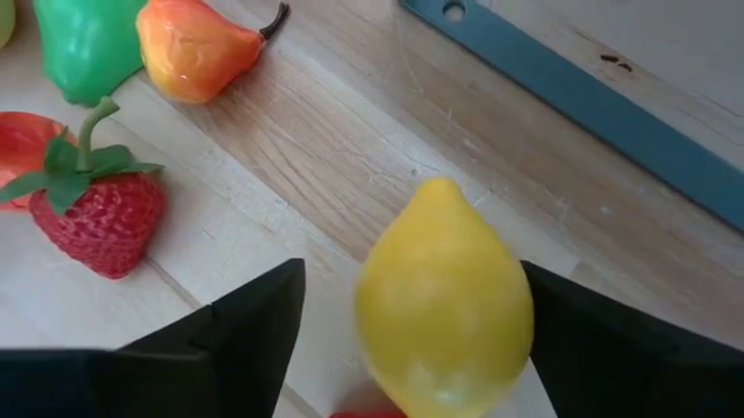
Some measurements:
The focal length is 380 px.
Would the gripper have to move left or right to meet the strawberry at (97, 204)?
left
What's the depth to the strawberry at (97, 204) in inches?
4.0 in
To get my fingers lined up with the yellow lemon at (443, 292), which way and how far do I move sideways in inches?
right 0.2 in
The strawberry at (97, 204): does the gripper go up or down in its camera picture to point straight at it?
up
